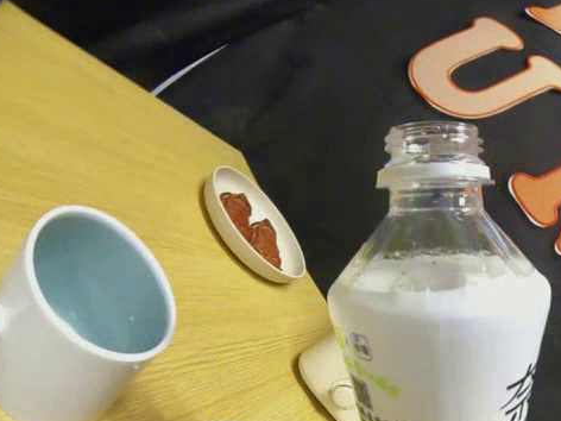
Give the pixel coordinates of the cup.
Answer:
[60,321]

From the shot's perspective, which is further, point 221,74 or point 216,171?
point 221,74

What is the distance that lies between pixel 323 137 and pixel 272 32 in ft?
1.34

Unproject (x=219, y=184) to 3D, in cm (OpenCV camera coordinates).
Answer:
(-9.8, -4.7, 61.1)

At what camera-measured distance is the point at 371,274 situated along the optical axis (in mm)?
85

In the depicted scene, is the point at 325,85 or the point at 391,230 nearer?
the point at 391,230

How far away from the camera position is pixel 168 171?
1.756 feet

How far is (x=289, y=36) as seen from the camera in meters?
0.89

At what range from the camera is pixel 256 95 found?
0.87 metres

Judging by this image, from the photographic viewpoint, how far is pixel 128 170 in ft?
1.47

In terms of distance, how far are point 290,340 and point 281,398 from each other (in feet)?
0.36

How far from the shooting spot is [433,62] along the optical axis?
2.358 feet

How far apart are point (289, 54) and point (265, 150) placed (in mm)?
288

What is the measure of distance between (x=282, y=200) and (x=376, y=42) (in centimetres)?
45.1

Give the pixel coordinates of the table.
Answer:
(36, 125)

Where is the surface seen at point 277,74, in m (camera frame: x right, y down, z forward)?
(-0.036, -0.356, 0.863)

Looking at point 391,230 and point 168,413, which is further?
point 168,413

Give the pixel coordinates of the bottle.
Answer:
(440, 363)

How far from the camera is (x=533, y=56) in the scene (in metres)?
0.64

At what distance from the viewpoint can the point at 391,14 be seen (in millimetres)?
815
